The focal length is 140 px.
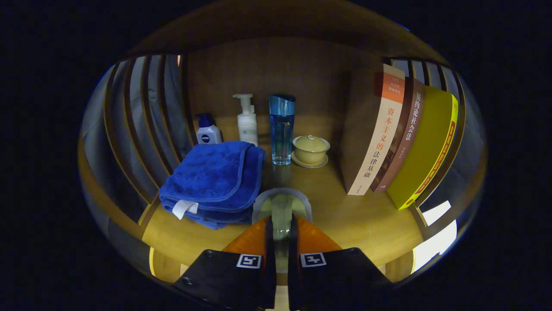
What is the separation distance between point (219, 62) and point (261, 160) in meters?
0.300

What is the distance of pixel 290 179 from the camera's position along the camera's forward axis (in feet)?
0.978

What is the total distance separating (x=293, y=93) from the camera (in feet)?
0.970

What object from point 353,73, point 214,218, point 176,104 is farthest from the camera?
point 176,104

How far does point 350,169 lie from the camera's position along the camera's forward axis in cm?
26.1

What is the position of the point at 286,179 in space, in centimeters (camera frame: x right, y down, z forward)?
(1.6, 4.6, 29.8)

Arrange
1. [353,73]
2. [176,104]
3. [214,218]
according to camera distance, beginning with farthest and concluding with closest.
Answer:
[176,104]
[353,73]
[214,218]

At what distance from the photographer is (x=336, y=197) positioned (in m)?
0.250

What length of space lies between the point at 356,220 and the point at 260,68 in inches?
15.98

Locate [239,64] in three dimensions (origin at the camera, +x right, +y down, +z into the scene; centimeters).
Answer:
(-9.4, -26.2, 24.7)

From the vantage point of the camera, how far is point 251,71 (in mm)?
261

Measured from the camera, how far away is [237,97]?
0.273 meters

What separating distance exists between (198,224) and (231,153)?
0.506 feet

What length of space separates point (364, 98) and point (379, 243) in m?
0.282

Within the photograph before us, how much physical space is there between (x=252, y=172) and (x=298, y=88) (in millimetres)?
242

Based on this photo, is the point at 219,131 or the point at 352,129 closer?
the point at 352,129

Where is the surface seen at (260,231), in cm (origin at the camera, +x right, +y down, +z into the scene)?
(-1.6, 6.6, 10.2)

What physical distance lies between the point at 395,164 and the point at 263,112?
0.322 m

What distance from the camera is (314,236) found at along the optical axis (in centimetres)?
9.1

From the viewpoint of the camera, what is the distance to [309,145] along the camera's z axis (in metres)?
0.300

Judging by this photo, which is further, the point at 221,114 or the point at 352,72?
the point at 221,114

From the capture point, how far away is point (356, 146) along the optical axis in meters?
0.236

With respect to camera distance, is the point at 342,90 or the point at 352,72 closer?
the point at 352,72
